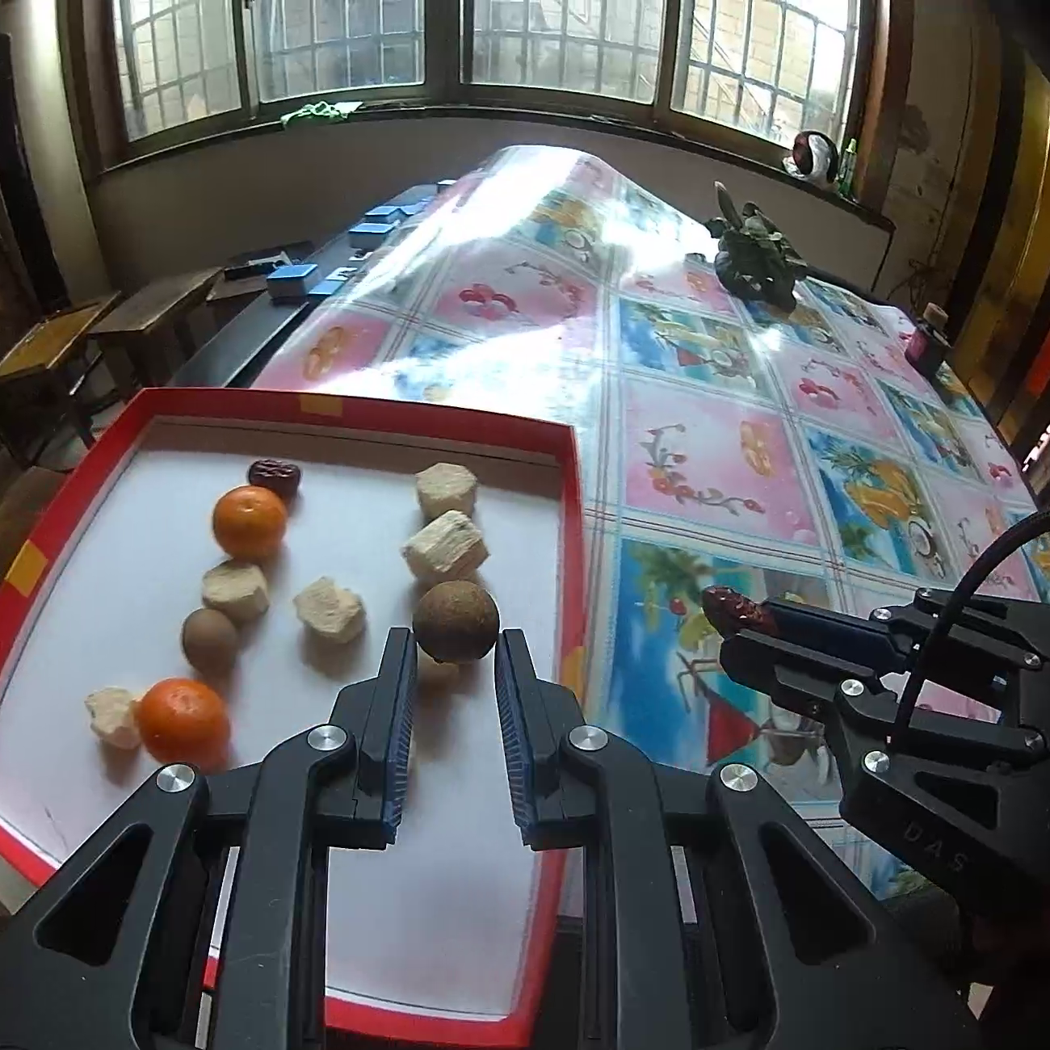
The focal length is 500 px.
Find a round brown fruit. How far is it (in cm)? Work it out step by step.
Pixel: (456, 618)
Opposite edges: (413, 621), (498, 621)
Span in pixels = 498 − 413 = 85 px
Real span ≈ 2.1 cm
Distance from the camera = focal length × real span / span in pixels = 500 × 2.1 / 85 = 12.4 cm
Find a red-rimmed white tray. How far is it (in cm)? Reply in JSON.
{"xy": [438, 924], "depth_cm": 12.6}
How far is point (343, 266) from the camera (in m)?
0.42
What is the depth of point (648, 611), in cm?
21.3
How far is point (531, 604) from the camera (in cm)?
20.8
